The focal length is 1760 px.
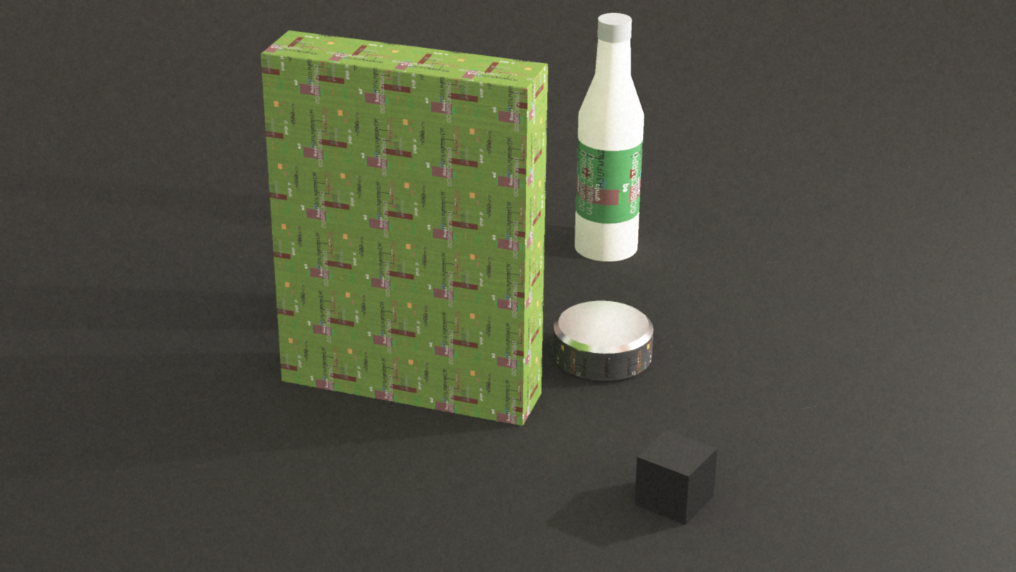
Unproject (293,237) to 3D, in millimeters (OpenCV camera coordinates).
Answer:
(-171, -39, 1407)

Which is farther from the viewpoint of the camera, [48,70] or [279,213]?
[48,70]

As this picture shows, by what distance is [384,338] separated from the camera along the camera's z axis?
1.43 meters

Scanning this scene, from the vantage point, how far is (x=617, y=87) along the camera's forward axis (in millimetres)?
1598

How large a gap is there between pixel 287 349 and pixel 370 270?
11.7cm

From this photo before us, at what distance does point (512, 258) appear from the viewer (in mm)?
1353

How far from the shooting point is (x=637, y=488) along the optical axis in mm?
1324

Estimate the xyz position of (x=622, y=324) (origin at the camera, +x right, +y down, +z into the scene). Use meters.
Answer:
(0.097, 0.032, 1.499)

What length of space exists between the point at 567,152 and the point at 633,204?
9.71 inches

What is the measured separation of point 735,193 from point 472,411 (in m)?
0.49

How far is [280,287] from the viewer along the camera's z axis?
143.5cm

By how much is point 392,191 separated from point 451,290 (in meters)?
0.09

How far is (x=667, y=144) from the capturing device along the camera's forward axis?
74.96 inches

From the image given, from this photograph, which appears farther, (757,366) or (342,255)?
(757,366)

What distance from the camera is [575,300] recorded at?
63.20 inches

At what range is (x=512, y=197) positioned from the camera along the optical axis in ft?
4.36
